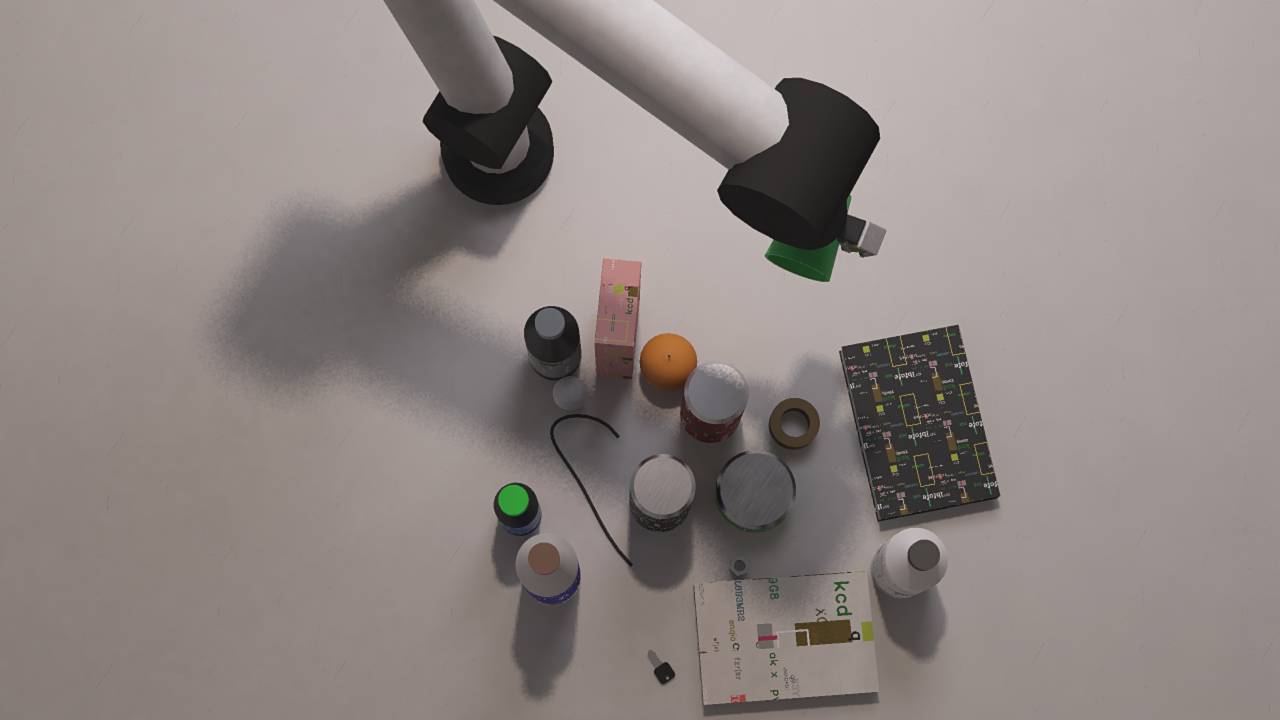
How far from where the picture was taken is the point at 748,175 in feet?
4.164

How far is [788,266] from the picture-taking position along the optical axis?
1540mm

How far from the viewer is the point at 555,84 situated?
6.042 ft

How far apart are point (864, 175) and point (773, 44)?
7.36 inches

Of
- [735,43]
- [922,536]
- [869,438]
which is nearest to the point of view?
[922,536]

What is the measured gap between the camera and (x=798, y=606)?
1695 millimetres

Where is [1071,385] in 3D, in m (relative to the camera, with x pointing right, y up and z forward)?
(0.473, -0.028, 1.771)

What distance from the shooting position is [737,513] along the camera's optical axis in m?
1.701

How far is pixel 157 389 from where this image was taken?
5.769 feet

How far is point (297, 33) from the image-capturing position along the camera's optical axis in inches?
72.89

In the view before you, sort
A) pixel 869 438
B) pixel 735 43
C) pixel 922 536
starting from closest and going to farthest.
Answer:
1. pixel 922 536
2. pixel 869 438
3. pixel 735 43

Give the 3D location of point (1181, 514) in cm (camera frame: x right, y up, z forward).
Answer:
(58.4, -16.7, 174.2)

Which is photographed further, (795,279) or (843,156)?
(795,279)

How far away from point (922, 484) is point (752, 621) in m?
0.234

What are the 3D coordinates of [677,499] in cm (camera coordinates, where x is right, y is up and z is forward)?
(3.8, -14.0, 161.6)

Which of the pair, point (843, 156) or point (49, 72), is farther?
point (49, 72)

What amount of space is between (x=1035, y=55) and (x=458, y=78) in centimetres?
70.4

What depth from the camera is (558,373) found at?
5.681ft

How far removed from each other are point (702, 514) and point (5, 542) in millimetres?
744

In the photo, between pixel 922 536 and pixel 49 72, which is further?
pixel 49 72

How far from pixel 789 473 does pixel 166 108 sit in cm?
81.3

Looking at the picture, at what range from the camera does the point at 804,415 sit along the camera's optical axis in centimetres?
175.7

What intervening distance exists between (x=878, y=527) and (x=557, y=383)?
1.240ft
